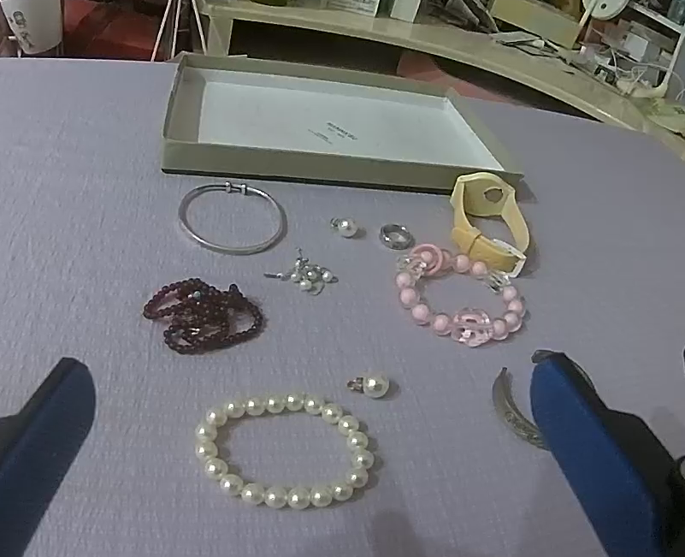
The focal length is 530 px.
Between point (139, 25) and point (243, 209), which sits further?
point (139, 25)

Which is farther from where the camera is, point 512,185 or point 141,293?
point 512,185

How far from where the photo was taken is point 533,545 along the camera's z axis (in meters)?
0.211

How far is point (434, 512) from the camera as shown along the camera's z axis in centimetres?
21.7

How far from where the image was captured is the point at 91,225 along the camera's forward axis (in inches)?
11.96

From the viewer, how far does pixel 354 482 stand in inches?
8.54

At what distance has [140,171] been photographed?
35.8 cm

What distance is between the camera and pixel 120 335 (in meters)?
0.250

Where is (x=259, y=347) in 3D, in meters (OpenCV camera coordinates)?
(-0.042, 0.036, 0.267)

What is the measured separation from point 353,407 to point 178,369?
3.42 inches

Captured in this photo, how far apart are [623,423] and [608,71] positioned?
1.145 metres

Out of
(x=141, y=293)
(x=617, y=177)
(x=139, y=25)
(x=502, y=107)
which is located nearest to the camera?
(x=141, y=293)

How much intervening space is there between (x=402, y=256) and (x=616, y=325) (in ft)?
0.546

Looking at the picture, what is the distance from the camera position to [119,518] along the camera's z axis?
183 mm

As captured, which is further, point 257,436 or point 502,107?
point 502,107

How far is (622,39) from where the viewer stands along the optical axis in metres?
1.041

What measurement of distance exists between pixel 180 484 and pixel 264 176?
0.243 metres

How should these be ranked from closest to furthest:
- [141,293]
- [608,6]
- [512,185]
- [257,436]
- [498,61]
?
[257,436], [141,293], [512,185], [498,61], [608,6]

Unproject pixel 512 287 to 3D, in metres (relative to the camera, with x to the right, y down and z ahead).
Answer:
(0.112, 0.007, 0.336)

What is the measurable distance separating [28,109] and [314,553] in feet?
1.390

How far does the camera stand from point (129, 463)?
20.2 cm

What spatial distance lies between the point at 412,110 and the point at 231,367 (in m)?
0.391

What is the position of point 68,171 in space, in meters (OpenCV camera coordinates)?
(-0.198, -0.074, 0.339)
